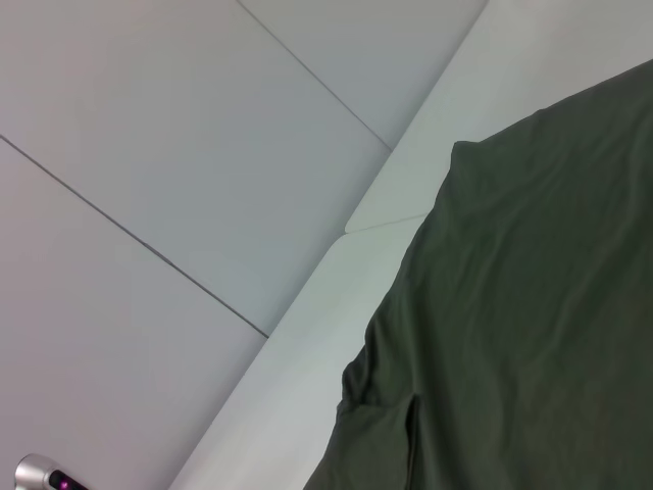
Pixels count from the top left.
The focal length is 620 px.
From where the picture was taken, the spot at pixel 355,302 is about 78 cm away.
From the viewpoint, the spot at pixel 323,70 is farther than the spot at pixel 119,402 by approximately 16 cm.
The real-world distance between the spot at pixel 119,402 and the spot at pixel 323,70 is approximately 61 cm.
The range from the camera to the spot at pixel 157,303 is 91 cm.
